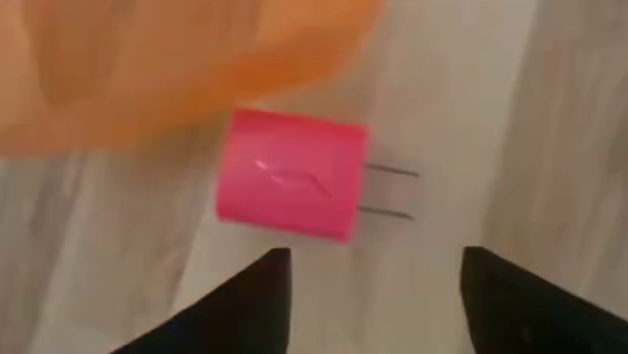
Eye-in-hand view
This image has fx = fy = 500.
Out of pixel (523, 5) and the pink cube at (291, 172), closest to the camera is the pink cube at (291, 172).
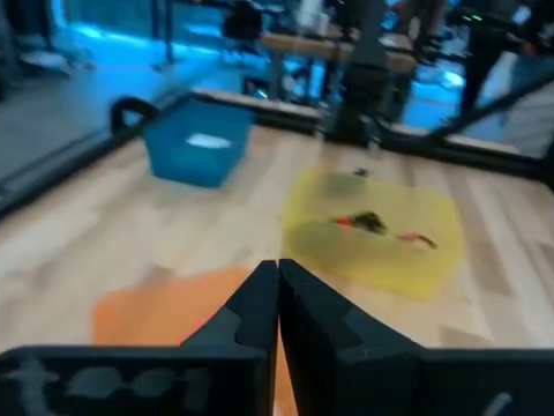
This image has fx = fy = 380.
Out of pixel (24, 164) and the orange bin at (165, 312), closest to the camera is the orange bin at (165, 312).
